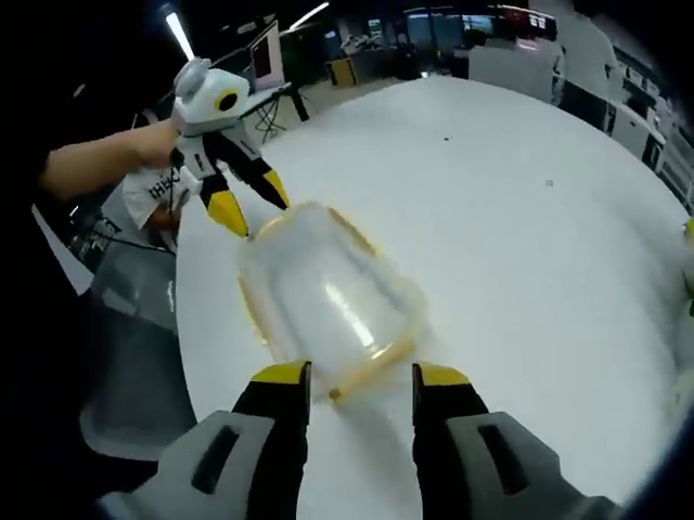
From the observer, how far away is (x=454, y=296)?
0.209 meters

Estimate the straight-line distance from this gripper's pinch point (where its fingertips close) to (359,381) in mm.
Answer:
79

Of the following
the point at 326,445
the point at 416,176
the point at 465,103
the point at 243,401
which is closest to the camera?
the point at 243,401

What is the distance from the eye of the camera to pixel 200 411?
19.9 centimetres

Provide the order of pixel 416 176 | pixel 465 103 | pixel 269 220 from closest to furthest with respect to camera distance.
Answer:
pixel 416 176 < pixel 269 220 < pixel 465 103

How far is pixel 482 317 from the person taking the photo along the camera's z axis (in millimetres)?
188

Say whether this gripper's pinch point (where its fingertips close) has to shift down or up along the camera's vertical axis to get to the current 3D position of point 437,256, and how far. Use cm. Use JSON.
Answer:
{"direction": "up", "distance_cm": 6.4}

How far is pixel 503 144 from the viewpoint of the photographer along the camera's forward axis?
13.00 inches

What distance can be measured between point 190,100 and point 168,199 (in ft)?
2.750

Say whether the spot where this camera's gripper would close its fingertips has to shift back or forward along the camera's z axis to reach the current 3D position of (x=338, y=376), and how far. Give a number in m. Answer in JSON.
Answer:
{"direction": "forward", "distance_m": 0.066}

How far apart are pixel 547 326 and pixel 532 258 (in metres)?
0.081

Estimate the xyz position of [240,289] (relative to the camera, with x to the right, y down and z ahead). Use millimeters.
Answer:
(-160, 36, 290)

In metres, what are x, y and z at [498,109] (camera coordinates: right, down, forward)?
(0.388, -0.421, 0.430)

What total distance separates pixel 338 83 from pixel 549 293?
5532mm

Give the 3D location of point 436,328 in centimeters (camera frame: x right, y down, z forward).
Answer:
(7.4, 5.9, 19.7)

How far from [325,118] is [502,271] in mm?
663

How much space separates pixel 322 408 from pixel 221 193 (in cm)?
21.6

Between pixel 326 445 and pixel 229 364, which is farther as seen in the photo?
pixel 229 364

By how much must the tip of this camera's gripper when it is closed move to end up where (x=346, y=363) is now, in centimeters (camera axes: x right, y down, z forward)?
(-2.0, 3.7, 7.2)

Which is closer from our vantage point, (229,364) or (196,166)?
(196,166)

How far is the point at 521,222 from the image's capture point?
231mm

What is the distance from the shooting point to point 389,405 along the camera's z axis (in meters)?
0.169

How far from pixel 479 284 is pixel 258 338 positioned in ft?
0.813

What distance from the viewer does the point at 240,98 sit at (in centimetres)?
16.2

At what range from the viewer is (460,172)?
1.011ft

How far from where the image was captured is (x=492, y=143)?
33.8 centimetres

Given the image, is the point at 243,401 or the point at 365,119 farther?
the point at 365,119
